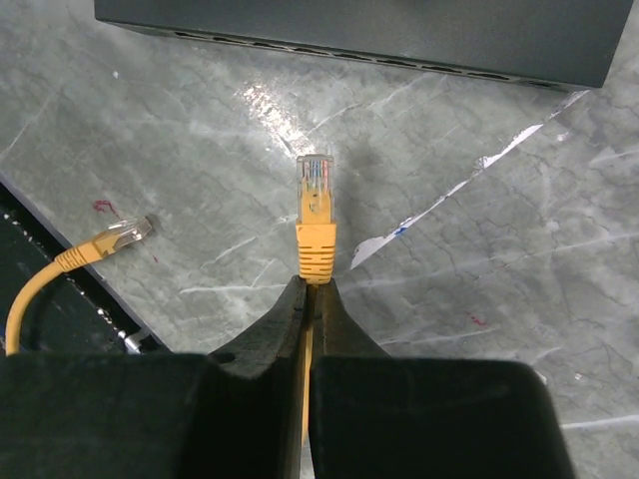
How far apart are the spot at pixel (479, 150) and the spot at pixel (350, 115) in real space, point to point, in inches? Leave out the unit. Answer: 1.9
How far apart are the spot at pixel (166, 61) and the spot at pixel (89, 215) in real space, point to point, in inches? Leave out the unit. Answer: 3.2
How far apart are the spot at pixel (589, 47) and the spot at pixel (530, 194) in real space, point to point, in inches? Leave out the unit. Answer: 2.0
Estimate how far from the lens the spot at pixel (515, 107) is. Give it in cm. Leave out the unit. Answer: 13.4
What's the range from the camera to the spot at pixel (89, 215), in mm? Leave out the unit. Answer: 184
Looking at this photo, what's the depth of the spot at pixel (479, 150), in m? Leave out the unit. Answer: 0.140
